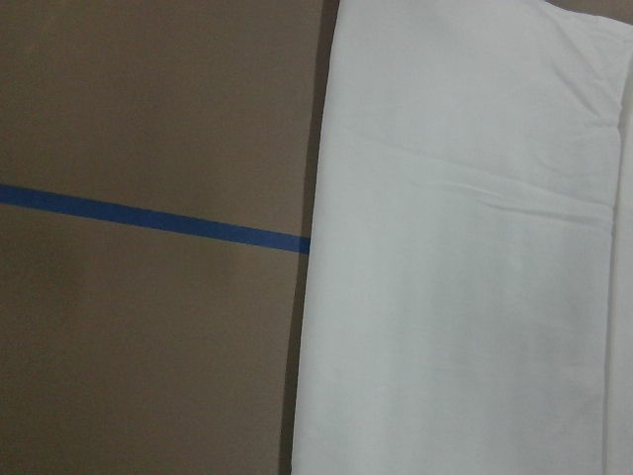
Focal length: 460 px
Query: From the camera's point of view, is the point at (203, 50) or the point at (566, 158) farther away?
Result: the point at (566, 158)
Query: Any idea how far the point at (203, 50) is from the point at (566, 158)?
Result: approximately 27.3 centimetres
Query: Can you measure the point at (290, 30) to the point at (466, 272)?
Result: approximately 19.7 centimetres
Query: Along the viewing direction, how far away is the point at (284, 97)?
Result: approximately 28.8 centimetres
